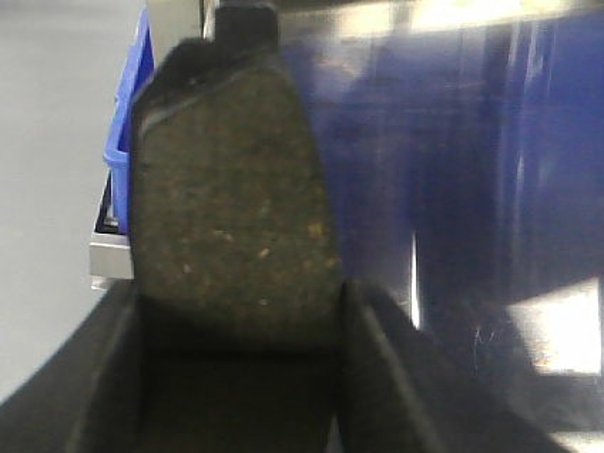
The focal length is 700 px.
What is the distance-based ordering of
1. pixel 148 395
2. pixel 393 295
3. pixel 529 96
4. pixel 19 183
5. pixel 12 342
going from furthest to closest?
pixel 19 183, pixel 12 342, pixel 529 96, pixel 393 295, pixel 148 395

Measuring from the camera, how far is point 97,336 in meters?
0.10

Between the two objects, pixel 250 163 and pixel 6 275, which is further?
pixel 6 275

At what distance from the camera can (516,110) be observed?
1.664 feet

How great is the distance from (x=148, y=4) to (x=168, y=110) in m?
0.54

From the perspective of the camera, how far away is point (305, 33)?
563 mm

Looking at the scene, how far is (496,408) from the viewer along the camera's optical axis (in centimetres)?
8.5

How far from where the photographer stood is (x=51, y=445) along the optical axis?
2.86 inches

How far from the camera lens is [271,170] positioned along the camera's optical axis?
0.11m

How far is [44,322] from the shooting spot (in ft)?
4.49

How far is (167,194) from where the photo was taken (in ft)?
0.35

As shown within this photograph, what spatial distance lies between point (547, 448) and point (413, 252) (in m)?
0.34

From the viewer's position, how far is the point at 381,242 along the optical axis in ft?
1.37

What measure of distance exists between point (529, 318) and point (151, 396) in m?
0.31

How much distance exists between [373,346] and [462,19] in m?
0.53

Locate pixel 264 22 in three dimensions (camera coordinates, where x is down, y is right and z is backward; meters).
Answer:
(-0.033, -0.006, -0.112)

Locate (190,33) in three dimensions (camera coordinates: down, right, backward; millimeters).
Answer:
(-176, -102, -624)

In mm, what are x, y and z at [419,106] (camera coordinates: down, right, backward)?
(-86, 84, -506)

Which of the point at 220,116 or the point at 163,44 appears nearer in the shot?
the point at 220,116

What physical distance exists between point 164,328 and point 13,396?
35mm

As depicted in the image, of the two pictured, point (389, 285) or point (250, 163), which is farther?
point (389, 285)

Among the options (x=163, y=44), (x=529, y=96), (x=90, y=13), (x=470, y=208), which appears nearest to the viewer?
(x=470, y=208)
